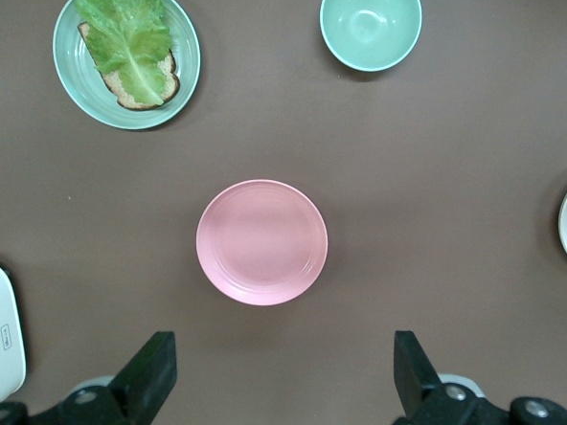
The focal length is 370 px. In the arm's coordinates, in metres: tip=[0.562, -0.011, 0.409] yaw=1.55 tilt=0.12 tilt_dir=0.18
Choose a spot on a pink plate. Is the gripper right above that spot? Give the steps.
Pink plate: at (260, 235)
Spot straight below the gripper: (296, 188)
Error right in the picture: about -0.057 m
Error up in the picture: about -0.078 m
Picture right, in the arm's axes = (cos(yaw), sin(yaw)) = (cos(1.55), sin(1.55)) = (0.021, 1.000)
Picture up, in the arm's axes = (-sin(yaw), cos(yaw)) = (-1.000, 0.021)
Move = error right * picture right + error up * picture up = -0.057 * (0.021, 1.000) + (-0.078) * (-1.000, 0.021) = (0.077, -0.059) m
New position = tip + move = (0.562, -0.011) + (0.077, -0.059) = (0.639, -0.070) m
Length of the move = sqrt(0.077^2 + (-0.059)^2) = 0.097 m
Lined up (within 0.02 m)? 0.097 >= 0.02, so no
